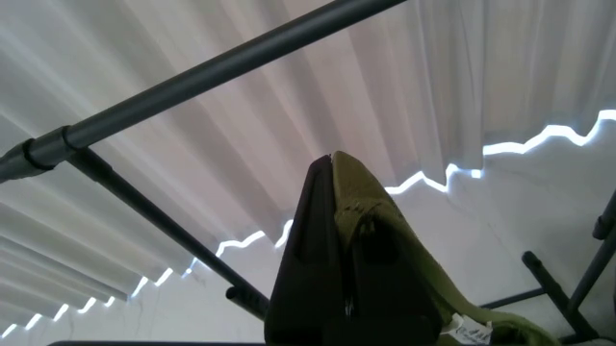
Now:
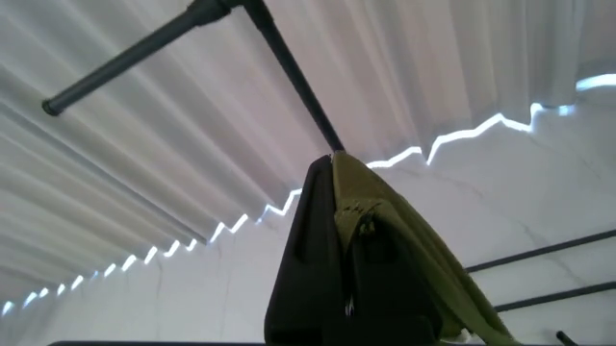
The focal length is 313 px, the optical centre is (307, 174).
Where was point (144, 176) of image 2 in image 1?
[49, 233]
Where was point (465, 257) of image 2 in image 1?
hidden
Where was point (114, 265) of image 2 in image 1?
[14, 325]
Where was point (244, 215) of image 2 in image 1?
[169, 269]
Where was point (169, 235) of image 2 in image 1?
[84, 293]
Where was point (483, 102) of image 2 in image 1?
[405, 160]
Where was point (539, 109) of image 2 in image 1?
[455, 170]
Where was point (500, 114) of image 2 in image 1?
[421, 173]
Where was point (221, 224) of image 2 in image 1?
[145, 278]
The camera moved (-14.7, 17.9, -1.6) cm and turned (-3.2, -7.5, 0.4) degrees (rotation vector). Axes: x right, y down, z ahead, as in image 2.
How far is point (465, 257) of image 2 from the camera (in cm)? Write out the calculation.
Same point in image 1: hidden, so can't triangulate
Estimated depth ≈ 114.9 cm
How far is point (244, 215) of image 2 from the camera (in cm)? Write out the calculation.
Same point in image 1: (169, 269)
Lens distortion: small
Corrected for the turn = (169, 269) rotated by (3.2, 7.5, -0.4) degrees = (218, 247)
Shift in y = 247 − 215 = 32 px
Pixels from centre = 247 − 174 = 73 px
Depth = (focal length × move down − pixels from centre × move ahead) ÷ shift = (313 × 17.9 − 73 × (-1.6)) ÷ 32 = (5602.7 − (-116.8)) ÷ 32 = 5719.5 ÷ 32 = 178.7 cm
